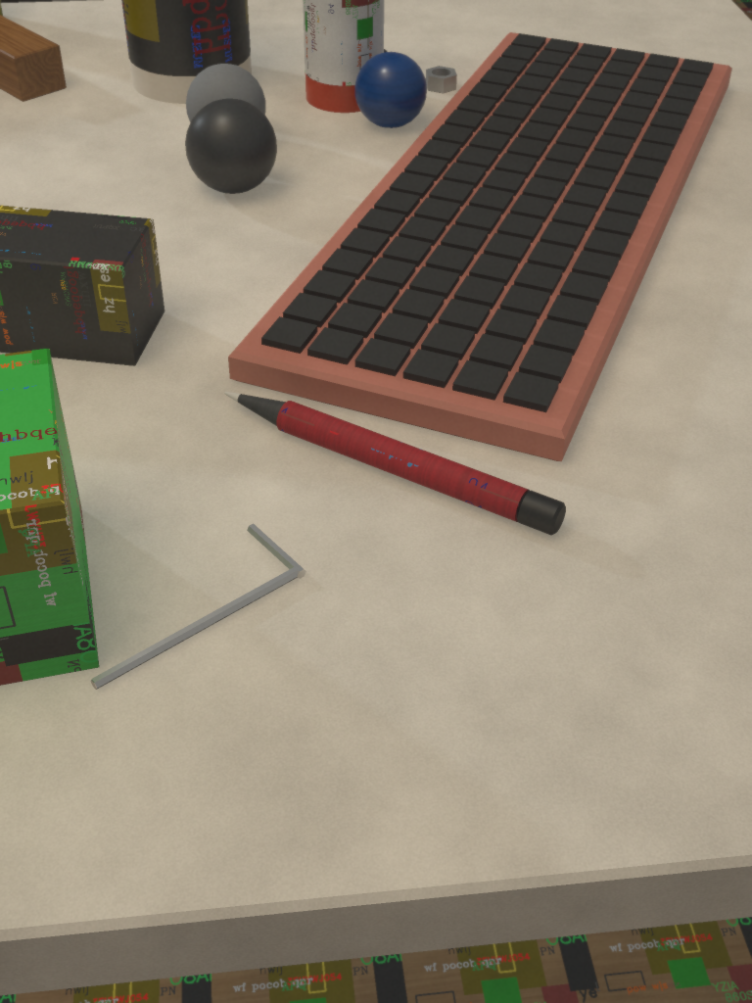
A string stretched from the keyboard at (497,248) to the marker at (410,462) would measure 5.5 in.
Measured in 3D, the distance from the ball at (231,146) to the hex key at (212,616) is 10.5 in.
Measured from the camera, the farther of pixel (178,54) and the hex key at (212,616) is pixel (178,54).
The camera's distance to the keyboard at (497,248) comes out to 19.8 in.
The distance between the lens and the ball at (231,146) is 21.3 in.
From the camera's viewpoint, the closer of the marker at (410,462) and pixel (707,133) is the marker at (410,462).
